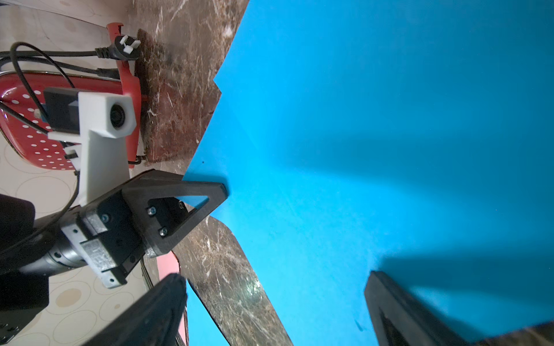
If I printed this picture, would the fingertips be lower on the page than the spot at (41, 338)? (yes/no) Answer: No
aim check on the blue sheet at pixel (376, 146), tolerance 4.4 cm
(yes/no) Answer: No
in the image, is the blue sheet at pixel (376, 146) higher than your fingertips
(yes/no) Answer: Yes
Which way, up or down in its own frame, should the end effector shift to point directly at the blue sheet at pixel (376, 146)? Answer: Up
